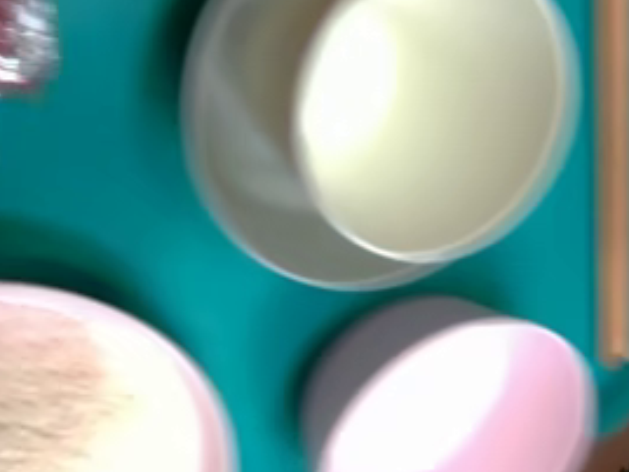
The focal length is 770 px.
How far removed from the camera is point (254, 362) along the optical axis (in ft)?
1.003

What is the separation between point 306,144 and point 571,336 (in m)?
0.239

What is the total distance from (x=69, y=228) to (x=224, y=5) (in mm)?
100

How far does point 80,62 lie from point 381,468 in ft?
0.718

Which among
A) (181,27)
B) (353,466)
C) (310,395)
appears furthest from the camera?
(353,466)

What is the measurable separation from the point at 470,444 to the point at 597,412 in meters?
0.075

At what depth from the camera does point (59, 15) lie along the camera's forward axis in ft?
0.745

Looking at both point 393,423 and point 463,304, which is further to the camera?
point 393,423

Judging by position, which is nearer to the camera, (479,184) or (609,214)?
(479,184)

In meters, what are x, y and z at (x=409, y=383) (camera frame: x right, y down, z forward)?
(0.040, 0.064, 0.337)

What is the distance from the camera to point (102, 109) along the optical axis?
9.59 inches

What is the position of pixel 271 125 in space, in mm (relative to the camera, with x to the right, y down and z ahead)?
(-11, -28, 193)

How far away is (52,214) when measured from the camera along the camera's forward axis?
25.0 centimetres

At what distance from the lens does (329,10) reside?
181 mm

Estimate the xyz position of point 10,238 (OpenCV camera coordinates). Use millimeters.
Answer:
(-102, 1, 247)

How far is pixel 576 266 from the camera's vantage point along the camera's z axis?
13.98 inches

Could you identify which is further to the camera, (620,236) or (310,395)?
(620,236)

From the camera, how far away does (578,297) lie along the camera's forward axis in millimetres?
364

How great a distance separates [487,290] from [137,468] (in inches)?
6.48

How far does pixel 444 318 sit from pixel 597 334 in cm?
11.9

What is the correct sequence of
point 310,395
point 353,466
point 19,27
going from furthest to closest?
point 353,466, point 310,395, point 19,27

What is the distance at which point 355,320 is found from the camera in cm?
31.6

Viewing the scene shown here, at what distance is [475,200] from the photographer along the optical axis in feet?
0.702
